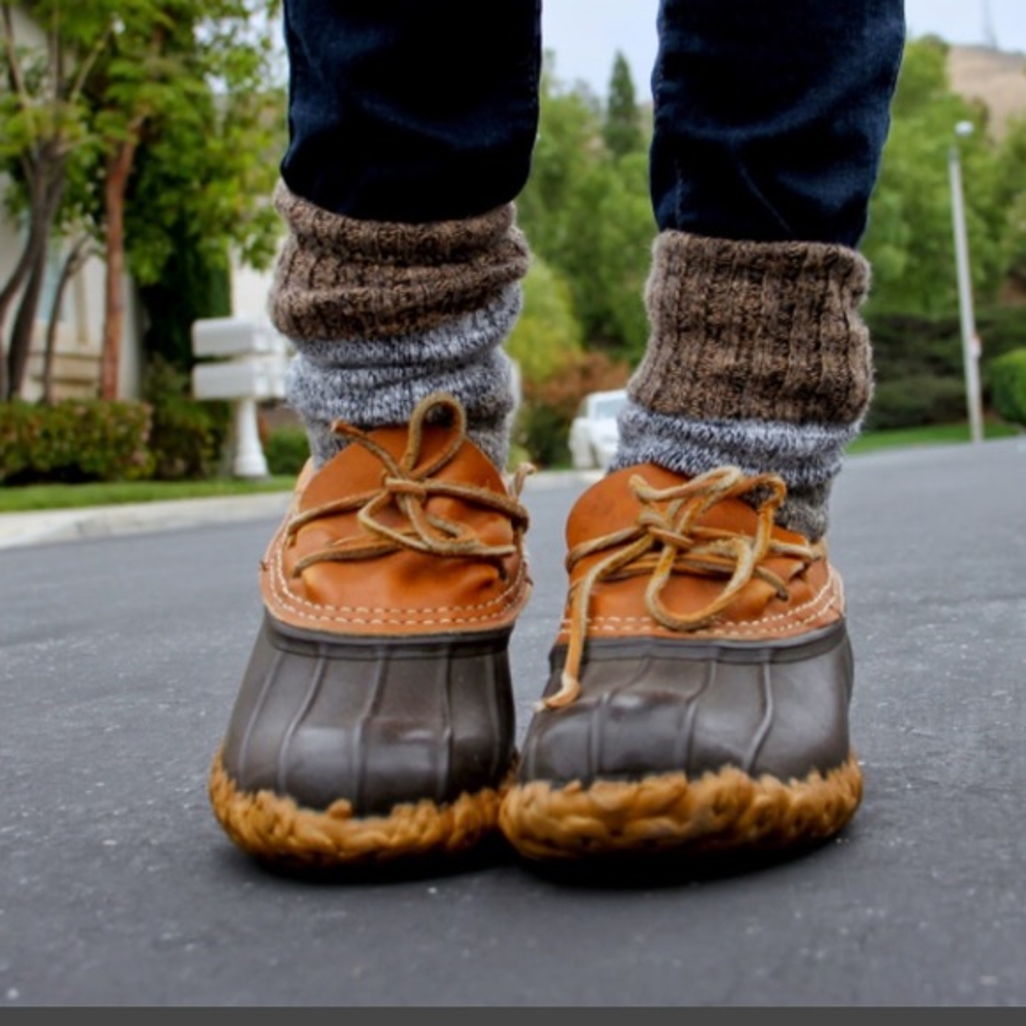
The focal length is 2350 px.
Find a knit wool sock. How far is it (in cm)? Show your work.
Position in the image: (752, 367)
Endpoints: (745, 243), (784, 526)
Size in pixels = √((784 − 745)² + (526 − 243)²) = 286 px
Actual size ≈ 9.7 cm
Distance from the camera = focal length × actual size / size in pixels = 2350 × 9.7 / 286 = 79.7 cm
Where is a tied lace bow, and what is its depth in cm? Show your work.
Position in the image: (680, 552)
Endpoints: (545, 701), (786, 489)
Size in pixels = √((786 − 545)² + (701 − 489)²) = 321 px
Actual size ≈ 10.4 cm
Distance from the camera = focal length × actual size / size in pixels = 2350 × 10.4 / 321 = 76.1 cm
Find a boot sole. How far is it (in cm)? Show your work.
Position in the image: (680, 814)
Endpoints: (499, 825), (860, 800)
Size in pixels = √((860 − 499)² + (825 − 800)²) = 362 px
Actual size ≈ 10.7 cm
Distance from the camera = focal length × actual size / size in pixels = 2350 × 10.7 / 362 = 69.5 cm
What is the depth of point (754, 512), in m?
0.784
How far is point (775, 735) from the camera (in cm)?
72.1
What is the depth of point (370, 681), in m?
0.750
